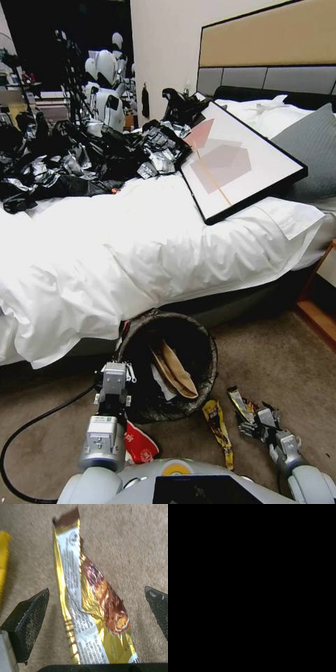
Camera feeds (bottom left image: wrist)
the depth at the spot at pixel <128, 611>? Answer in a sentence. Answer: The z-distance from the camera to the spot at pixel <128, 611> is 11.8 centimeters.
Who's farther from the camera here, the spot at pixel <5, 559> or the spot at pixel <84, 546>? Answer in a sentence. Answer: Of the spot at pixel <5, 559> and the spot at pixel <84, 546>, the one sitting further away is the spot at pixel <84, 546>.
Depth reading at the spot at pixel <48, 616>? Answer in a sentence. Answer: Measured from the camera, the spot at pixel <48, 616> is 11.5 centimeters away.
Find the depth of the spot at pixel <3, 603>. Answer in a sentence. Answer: The spot at pixel <3, 603> sits 11.2 centimeters from the camera.
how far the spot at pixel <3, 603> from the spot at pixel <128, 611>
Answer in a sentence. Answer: The distance of the spot at pixel <3, 603> from the spot at pixel <128, 611> is about 12.6 centimeters.
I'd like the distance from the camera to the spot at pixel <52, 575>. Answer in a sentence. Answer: The camera depth at the spot at pixel <52, 575> is 12.6 centimeters.
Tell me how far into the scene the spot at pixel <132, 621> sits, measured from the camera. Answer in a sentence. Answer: Looking through the camera, the spot at pixel <132, 621> is about 11.6 centimeters away.
